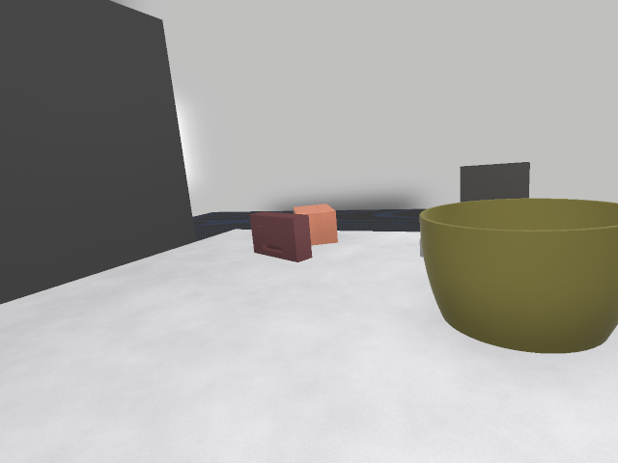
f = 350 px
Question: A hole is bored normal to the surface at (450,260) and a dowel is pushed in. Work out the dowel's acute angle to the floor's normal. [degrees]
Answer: around 85 degrees

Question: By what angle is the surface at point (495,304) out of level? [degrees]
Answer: around 78 degrees

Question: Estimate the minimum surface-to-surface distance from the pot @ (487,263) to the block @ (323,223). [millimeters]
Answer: around 191 millimeters

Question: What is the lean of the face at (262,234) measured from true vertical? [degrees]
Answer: around 0 degrees

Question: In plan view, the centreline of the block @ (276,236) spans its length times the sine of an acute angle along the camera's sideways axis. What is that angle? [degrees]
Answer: around 42 degrees

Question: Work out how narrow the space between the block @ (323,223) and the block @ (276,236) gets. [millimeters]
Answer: around 26 millimeters

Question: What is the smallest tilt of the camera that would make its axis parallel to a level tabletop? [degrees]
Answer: around 11 degrees

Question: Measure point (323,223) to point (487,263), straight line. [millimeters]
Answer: around 274 millimeters

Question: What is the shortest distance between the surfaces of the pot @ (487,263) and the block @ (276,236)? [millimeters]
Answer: around 152 millimeters

